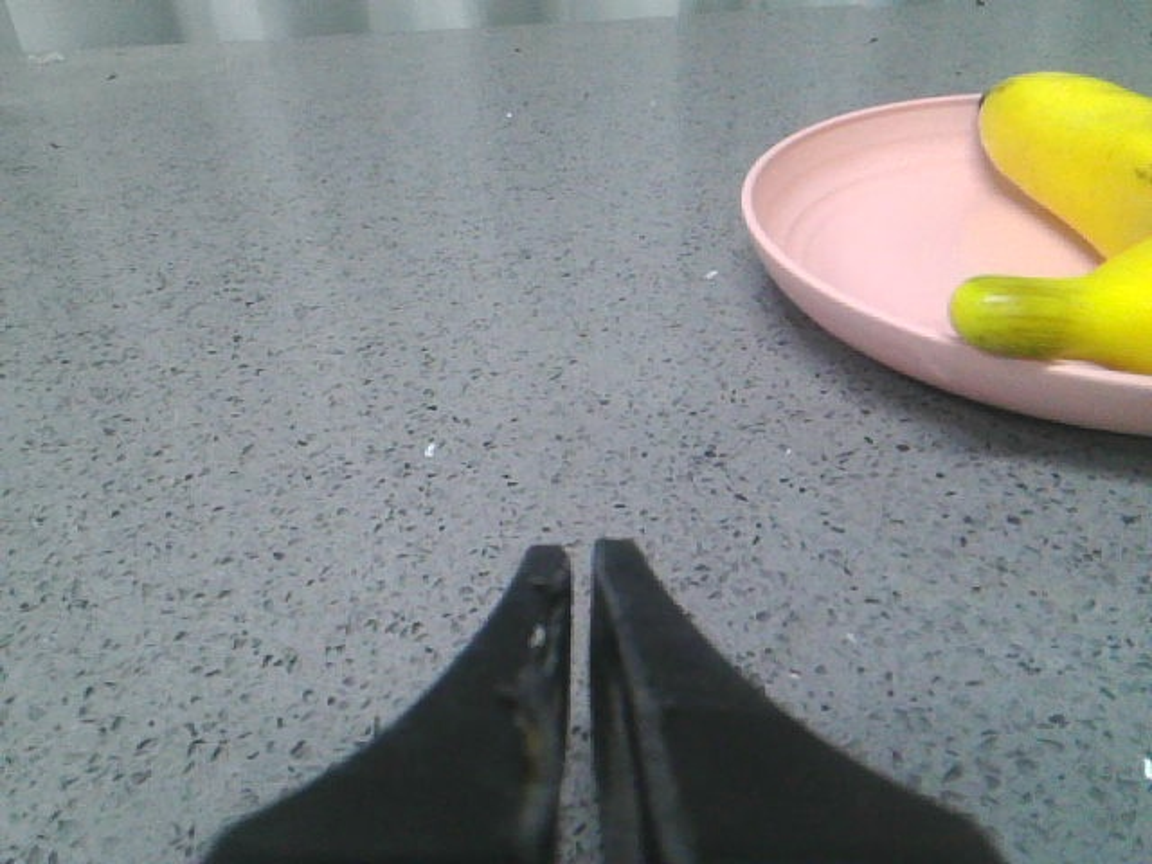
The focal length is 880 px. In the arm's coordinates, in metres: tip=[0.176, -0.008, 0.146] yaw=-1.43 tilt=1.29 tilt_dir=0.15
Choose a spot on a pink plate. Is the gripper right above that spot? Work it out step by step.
Pink plate: pixel (866, 200)
Spot straight below the gripper: (571, 813)
Offset right in the image ~ 0.103 m
Offset up in the image ~ 0.220 m
Image right, in the arm's axes = (cos(yaw), sin(yaw)) = (cos(-1.43), sin(-1.43)) = (0.140, -0.990)
Image up, in the arm's axes = (-sin(yaw), cos(yaw)) = (0.990, 0.140)
Move = offset right * image right + offset up * image up = 0.103 * (0.140, -0.990) + 0.220 * (0.990, 0.140) = (0.232, -0.071) m
New position = tip + move = (0.176, -0.008) + (0.232, -0.071) = (0.408, -0.079) m
Length of the move = sqrt(0.232**2 + (-0.071)**2) = 0.243 m
Lined up (within 0.02 m)? 0.243 >= 0.02, so no
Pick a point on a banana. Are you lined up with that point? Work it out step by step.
Banana: pixel (1079, 164)
Spot straight below the gripper: (571, 813)
Offset right in the image ~ 0.149 m
Offset up in the image ~ 0.179 m
Image right, in the arm's axes = (cos(yaw), sin(yaw)) = (cos(-1.43), sin(-1.43)) = (0.140, -0.990)
Image up, in the arm's axes = (-sin(yaw), cos(yaw)) = (0.990, 0.140)
Move = offset right * image right + offset up * image up = 0.149 * (0.140, -0.990) + 0.179 * (0.990, 0.140) = (0.198, -0.122) m
New position = tip + move = (0.176, -0.008) + (0.198, -0.122) = (0.374, -0.130) m
Length of the move = sqrt(0.198**2 + (-0.122)**2) = 0.233 m
Lined up (within 0.02 m)? 0.233 >= 0.02, so no
